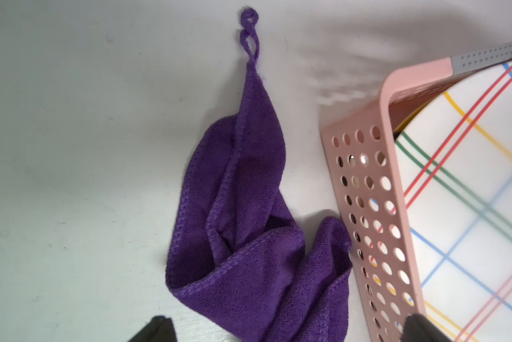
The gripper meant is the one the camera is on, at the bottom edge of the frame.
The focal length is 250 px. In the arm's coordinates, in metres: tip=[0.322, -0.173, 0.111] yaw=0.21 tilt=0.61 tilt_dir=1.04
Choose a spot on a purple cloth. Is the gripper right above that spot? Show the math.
Purple cloth: at (247, 266)
Going straight down, the gripper lands at: (241, 264)
Offset right in the picture ≈ 0.004 m
Offset up in the picture ≈ -0.002 m
Picture right, in the arm's axes = (cos(yaw), sin(yaw)) = (cos(0.21), sin(0.21)) = (0.978, 0.208)
Picture up, in the arm's axes = (-sin(yaw), cos(yaw)) = (-0.208, 0.978)
Move = offset right × picture right + offset up × picture up = 0.004 × (0.978, 0.208) + (-0.002) × (-0.208, 0.978) = (0.004, -0.001) m
Goal = tip + move = (0.322, -0.173) + (0.004, -0.001) = (0.326, -0.174) m
Distance to move = √(0.004² + (-0.001)²) = 0.004 m
Lined up (within 0.02 m)? 0.004 < 0.02, so yes
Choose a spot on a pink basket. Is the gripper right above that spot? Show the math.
Pink basket: at (421, 72)
Going straight down, the gripper lands at: (241, 264)
Offset right in the picture ≈ 0.096 m
Offset up in the picture ≈ 0.110 m
Picture right, in the arm's axes = (cos(yaw), sin(yaw)) = (cos(0.21), sin(0.21)) = (0.978, 0.208)
Picture up, in the arm's axes = (-sin(yaw), cos(yaw)) = (-0.208, 0.978)
Move = offset right × picture right + offset up × picture up = 0.096 × (0.978, 0.208) + 0.110 × (-0.208, 0.978) = (0.071, 0.128) m
Goal = tip + move = (0.322, -0.173) + (0.071, 0.128) = (0.393, -0.045) m
Distance to move = √(0.071² + 0.128²) = 0.146 m
Lined up (within 0.02 m)? 0.146 ≥ 0.02, so no
